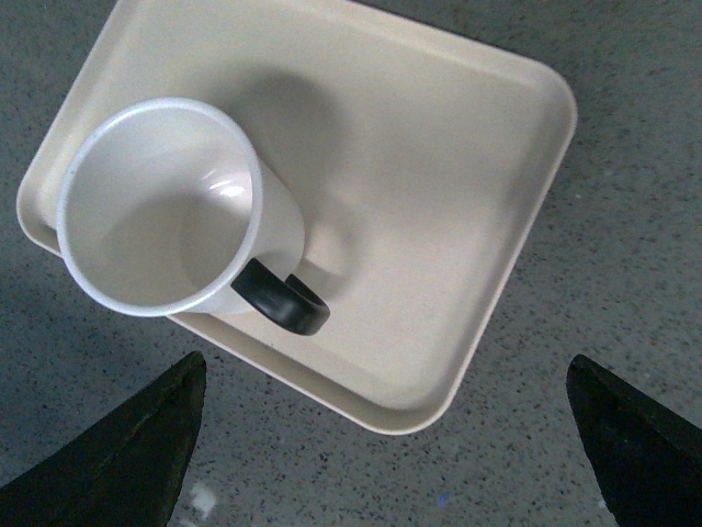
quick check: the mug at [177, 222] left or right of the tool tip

Left

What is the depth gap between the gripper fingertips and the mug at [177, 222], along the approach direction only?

149mm

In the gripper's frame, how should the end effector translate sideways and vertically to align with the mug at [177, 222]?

Left by 106mm, down by 30mm

